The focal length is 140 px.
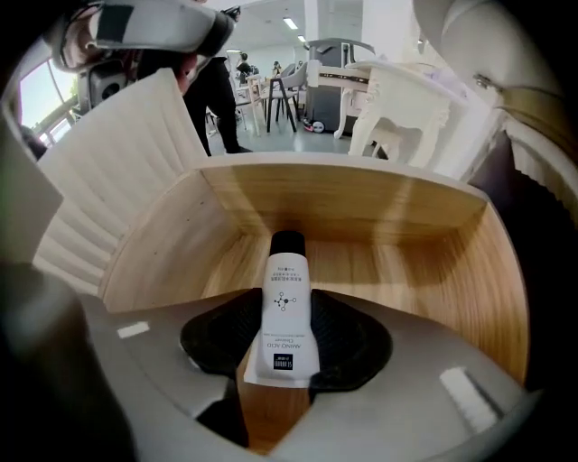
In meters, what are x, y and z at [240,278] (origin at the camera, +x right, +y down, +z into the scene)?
(-0.052, 0.055, 0.138)

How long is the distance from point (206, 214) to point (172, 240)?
37 mm

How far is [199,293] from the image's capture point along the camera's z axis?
12.7 cm

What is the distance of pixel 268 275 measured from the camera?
3.93 inches

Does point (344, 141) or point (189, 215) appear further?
point (344, 141)

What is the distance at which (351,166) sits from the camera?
2.89 inches

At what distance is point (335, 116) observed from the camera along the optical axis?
4.055 feet

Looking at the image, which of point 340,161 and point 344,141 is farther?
point 344,141

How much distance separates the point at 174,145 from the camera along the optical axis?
0.229ft

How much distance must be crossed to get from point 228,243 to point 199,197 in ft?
0.23

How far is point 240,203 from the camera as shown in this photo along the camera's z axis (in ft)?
0.38

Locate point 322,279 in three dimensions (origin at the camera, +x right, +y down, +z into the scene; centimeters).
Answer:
(3.5, 5.3, 13.4)

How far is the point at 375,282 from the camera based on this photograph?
0.12 meters

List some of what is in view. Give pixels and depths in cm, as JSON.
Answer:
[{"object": "wooden drawer", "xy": [361, 209], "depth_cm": 10.3}, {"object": "white makeup tube", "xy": [286, 307], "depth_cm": 8.7}]

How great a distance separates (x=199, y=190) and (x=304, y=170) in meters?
0.08

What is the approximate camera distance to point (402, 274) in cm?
12.5

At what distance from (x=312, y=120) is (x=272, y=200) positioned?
5.850 feet

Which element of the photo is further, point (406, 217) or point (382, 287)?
point (382, 287)
